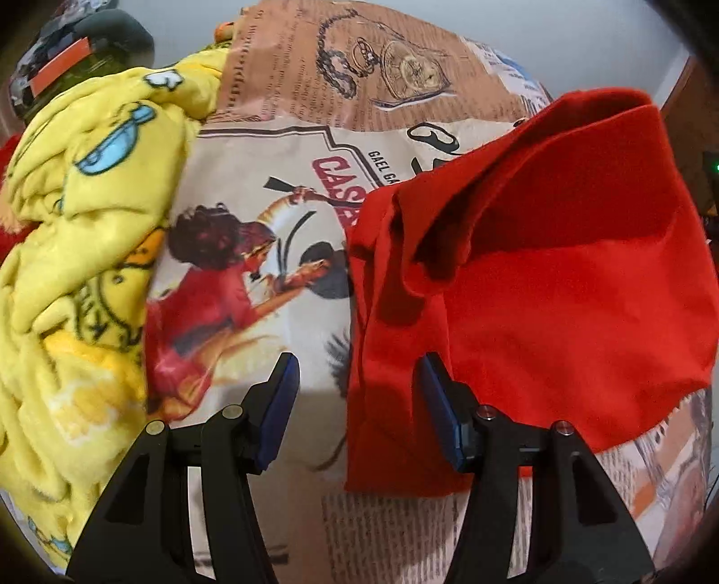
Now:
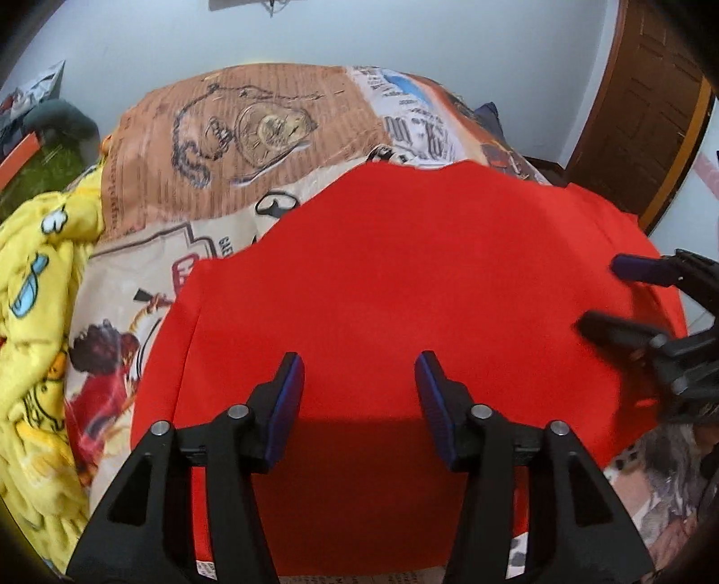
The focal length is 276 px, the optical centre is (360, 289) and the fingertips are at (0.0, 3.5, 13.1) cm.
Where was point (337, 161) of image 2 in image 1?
[488, 117]
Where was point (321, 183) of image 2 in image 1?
[478, 132]
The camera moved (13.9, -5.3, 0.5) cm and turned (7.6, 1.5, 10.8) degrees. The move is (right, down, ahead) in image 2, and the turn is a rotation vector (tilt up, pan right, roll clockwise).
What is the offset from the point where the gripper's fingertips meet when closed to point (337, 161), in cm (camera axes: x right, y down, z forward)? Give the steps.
Match in image 1: (488, 117)
Lens distortion: too large to triangulate
Estimated depth ≈ 29.0 cm
Right of the camera ≈ -2.6 cm
Down from the camera ≈ -14.6 cm
Offset = (right, down, depth) − fingertips = (-2.6, -14.6, 29.0) − (0.0, 3.5, 13.1) = (-2.6, -18.1, 15.9) cm
Between the fingers? no
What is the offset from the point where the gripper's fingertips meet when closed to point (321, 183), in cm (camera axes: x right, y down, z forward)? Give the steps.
Match in image 1: (478, 132)
Lens distortion: too large to triangulate
Estimated depth ≈ 28.3 cm
Right of the camera ≈ -4.2 cm
Down from the camera ≈ -11.6 cm
Offset = (right, down, depth) − fingertips = (-4.2, -11.6, 28.3) − (0.0, 3.5, 13.1) = (-4.2, -15.1, 15.2) cm
Between the fingers? no
